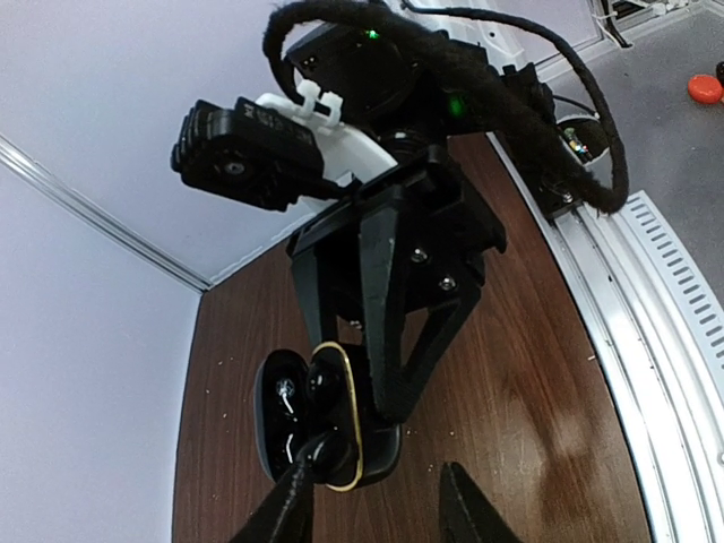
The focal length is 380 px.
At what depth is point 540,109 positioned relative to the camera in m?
0.332

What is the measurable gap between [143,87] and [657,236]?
75.4 centimetres

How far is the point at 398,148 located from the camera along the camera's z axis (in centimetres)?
19.7

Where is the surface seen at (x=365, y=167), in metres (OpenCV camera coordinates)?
(-0.003, -0.052, 0.165)

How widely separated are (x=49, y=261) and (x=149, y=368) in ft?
0.989

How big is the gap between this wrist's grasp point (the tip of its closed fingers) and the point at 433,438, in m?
0.293

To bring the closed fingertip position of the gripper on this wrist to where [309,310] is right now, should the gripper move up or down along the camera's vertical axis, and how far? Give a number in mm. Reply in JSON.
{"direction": "up", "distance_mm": 41}

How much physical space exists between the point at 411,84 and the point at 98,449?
715 mm

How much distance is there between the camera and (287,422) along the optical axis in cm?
13.0

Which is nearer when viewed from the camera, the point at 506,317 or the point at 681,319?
the point at 681,319

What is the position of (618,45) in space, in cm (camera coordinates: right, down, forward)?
(39.5, -38.1, 44.2)

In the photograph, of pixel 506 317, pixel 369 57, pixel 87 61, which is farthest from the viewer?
pixel 87 61

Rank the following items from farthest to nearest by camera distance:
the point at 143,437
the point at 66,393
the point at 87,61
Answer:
the point at 143,437 > the point at 66,393 > the point at 87,61

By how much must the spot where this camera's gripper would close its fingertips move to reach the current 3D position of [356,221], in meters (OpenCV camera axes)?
(-0.007, -0.079, 0.067)

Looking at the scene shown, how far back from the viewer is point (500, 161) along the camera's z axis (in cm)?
49.0

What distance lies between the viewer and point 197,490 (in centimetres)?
52.9

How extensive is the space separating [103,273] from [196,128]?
752 mm

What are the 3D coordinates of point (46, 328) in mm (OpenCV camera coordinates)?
(-589, 82, 515)

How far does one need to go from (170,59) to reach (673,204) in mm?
714

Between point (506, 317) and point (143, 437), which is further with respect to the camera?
point (143, 437)

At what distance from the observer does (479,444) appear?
0.329 metres

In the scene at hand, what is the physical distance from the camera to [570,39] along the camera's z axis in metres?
0.492

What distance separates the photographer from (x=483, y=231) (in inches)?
6.52

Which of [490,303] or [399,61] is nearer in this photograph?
[399,61]

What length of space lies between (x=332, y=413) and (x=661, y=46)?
66.7 centimetres

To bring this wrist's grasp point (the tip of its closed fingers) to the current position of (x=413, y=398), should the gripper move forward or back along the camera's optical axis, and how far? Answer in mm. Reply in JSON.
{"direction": "forward", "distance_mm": 43}

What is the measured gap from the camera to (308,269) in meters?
0.170
